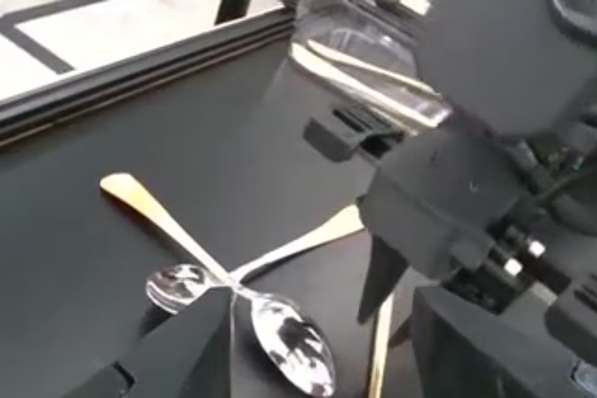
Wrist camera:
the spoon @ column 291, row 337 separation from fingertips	23.7 cm
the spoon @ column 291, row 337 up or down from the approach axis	down
